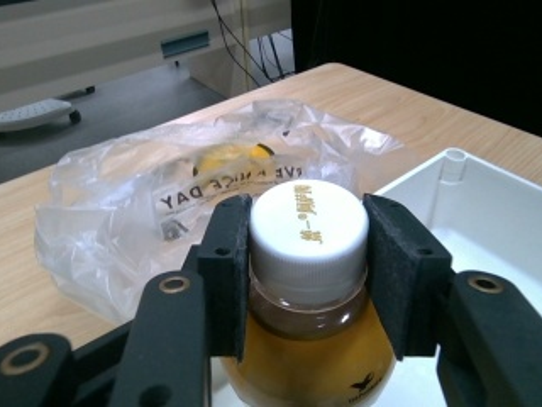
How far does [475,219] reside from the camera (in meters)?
0.329

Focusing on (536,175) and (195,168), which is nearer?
(195,168)

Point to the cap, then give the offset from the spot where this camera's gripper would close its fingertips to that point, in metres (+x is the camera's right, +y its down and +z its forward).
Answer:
(310, 226), offset (0.000, -0.002, -0.030)

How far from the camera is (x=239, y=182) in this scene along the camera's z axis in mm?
396

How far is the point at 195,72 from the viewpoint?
6.793 feet

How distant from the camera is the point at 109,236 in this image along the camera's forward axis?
0.266 m

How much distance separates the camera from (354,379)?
82 millimetres

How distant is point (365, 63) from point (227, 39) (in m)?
0.618

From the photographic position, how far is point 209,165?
382 millimetres

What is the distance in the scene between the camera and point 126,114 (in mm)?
1812

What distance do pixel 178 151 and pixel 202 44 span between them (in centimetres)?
134.4

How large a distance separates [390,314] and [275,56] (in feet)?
6.439

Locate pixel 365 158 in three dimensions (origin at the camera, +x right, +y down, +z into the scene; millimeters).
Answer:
(90, -43, 355)

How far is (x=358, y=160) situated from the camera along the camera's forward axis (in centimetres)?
36.1

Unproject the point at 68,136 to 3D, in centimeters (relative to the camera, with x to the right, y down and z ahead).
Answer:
(-93.0, -30.8, 167.4)

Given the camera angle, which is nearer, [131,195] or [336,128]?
[131,195]

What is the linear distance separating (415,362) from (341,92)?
448mm

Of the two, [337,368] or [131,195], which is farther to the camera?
[131,195]
